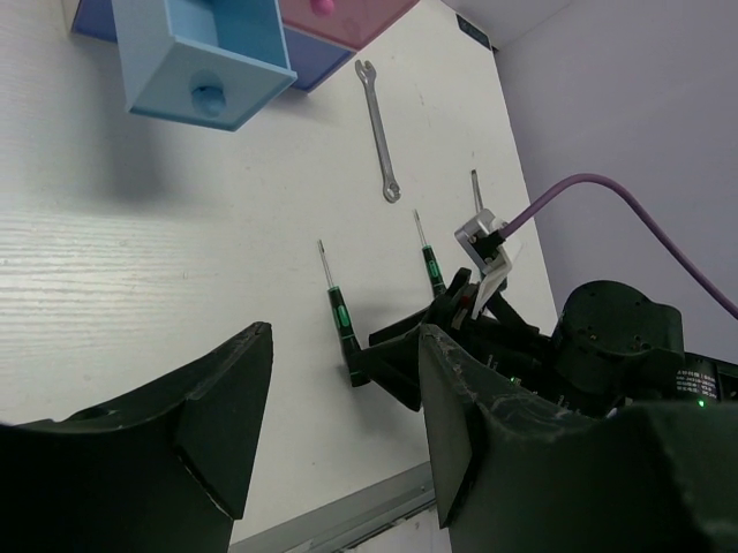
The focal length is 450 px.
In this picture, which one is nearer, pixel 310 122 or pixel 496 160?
pixel 310 122

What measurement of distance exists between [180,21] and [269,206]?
0.164 meters

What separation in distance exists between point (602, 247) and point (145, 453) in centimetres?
85.9

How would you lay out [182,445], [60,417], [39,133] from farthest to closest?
[39,133] → [60,417] → [182,445]

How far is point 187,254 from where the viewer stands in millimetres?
357

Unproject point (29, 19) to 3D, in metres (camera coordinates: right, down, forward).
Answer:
(-0.234, -0.186, 0.318)

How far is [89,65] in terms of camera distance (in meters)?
0.338

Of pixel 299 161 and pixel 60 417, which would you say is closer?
pixel 60 417

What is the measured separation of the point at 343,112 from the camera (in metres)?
0.526

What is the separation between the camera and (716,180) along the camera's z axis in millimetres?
675

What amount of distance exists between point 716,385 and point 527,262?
0.459 metres

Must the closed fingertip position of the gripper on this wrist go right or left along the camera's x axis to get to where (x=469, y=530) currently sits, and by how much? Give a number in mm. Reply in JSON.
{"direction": "right", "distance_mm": 25}

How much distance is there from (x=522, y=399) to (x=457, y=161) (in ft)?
2.088

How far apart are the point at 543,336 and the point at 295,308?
8.36 inches

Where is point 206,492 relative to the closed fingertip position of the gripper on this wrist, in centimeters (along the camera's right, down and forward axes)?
(-2.5, 2.5, -6.2)

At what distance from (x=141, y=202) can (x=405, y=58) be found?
0.464 meters

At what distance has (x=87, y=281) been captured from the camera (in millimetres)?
304

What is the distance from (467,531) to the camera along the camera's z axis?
3.25 inches

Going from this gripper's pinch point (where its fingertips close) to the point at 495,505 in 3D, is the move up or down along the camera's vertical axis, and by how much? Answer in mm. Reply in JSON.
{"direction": "down", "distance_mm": 16}

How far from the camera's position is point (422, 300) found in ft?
1.780

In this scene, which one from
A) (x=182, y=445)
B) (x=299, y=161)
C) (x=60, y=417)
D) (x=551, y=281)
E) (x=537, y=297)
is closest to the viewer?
(x=182, y=445)

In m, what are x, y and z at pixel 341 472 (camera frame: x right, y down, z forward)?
(-0.017, 0.174, 0.408)

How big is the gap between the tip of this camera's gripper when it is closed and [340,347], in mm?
295

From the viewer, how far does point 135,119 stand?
0.353 m

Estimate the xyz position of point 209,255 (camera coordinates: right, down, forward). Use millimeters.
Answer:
(-123, -21, 370)

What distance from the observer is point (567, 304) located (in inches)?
11.62

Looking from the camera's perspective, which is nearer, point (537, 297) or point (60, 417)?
point (60, 417)
